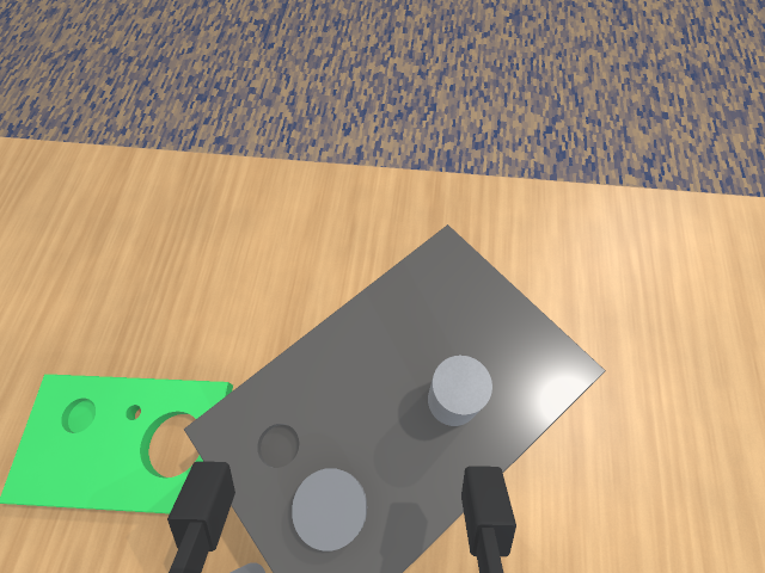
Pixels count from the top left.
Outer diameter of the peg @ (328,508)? 3 cm
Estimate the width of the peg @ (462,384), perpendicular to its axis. 2 cm
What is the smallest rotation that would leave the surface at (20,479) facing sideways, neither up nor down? 90°
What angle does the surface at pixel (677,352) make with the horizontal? 0°
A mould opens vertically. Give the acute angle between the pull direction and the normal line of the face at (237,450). 0°
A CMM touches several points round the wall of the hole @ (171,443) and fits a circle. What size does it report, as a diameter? 3 cm
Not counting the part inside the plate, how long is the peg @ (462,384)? 3 cm
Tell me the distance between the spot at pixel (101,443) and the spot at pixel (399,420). 17 cm
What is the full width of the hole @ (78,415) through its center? 2 cm
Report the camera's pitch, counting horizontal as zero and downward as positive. 66°
